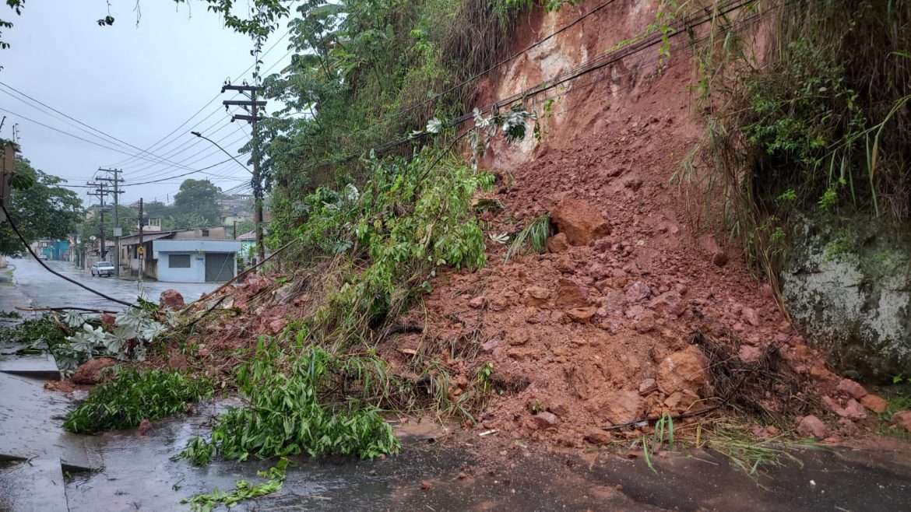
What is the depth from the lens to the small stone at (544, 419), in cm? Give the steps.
Edges: (533, 419), (559, 419)
Physical span parallel to the image plane ≈ 22.0 cm
Span in the image = 559 - 533 = 26 px
Focal length ≈ 630 px
Depth = focal length × physical span / span in the image = 630 × 22.0 / 26 = 533.1 cm
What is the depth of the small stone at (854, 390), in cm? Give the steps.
Edges: (838, 381), (865, 395)
Physical span parallel to the image plane ≈ 26.8 cm
Span in the image = √((865 - 838)² + (395 - 381)²) = 30 px
Depth = focal length × physical span / span in the image = 630 × 26.8 / 30 = 562.8 cm
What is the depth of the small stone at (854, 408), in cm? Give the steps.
Edges: (840, 413), (867, 413)
Physical span parallel to the image plane ≈ 22.5 cm
Span in the image = 867 - 840 = 27 px
Depth = focal length × physical span / span in the image = 630 × 22.5 / 27 = 525.0 cm
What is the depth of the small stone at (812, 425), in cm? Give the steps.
Edges: (797, 427), (826, 427)
Physical span parallel to the image plane ≈ 23.9 cm
Span in the image = 826 - 797 = 29 px
Depth = focal length × physical span / span in the image = 630 × 23.9 / 29 = 519.2 cm
